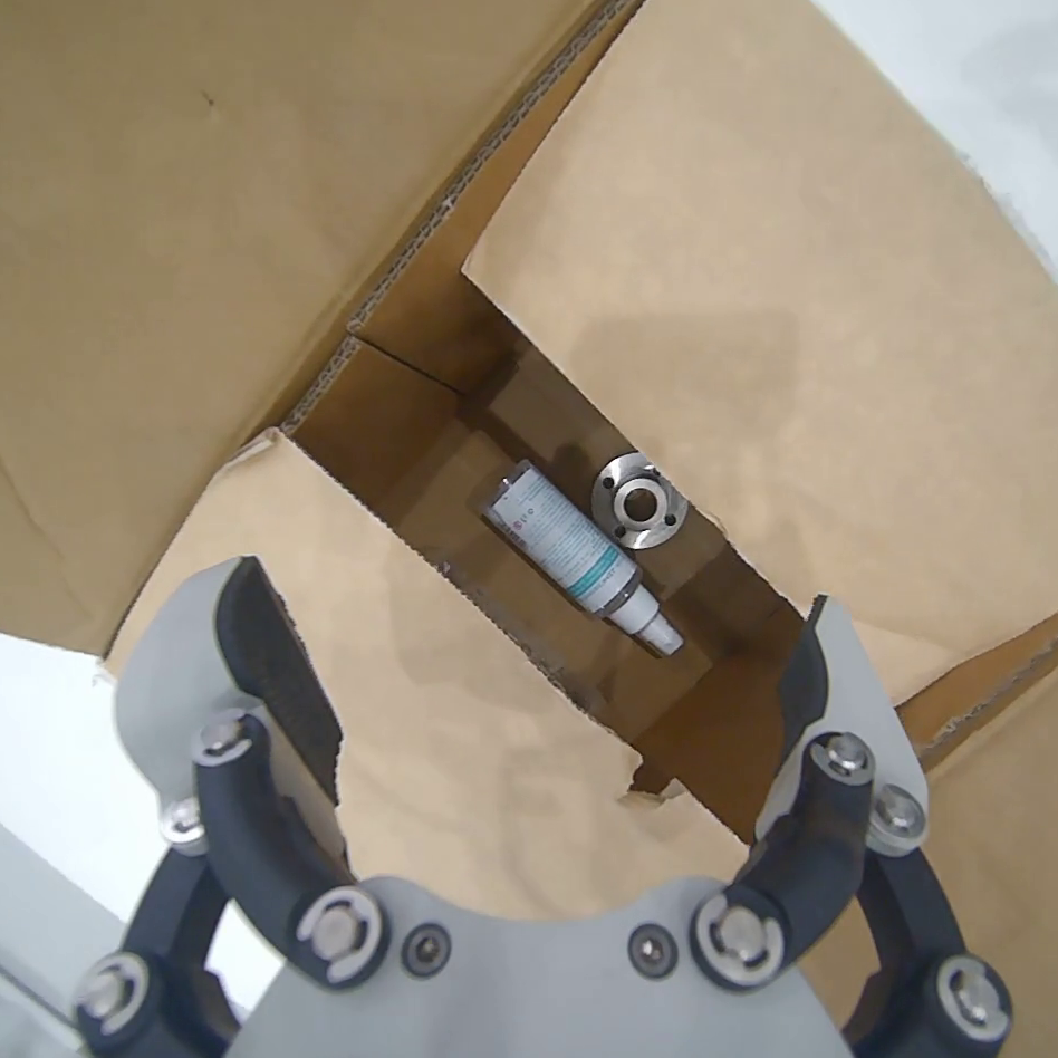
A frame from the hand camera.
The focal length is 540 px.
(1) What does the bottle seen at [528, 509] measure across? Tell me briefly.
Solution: 0.039 meters, roughly.
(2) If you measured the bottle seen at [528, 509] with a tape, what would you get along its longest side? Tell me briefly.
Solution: I'd say 0.149 meters.
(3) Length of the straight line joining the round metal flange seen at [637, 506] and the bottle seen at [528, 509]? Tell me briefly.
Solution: Roughly 0.072 meters in a straight line.
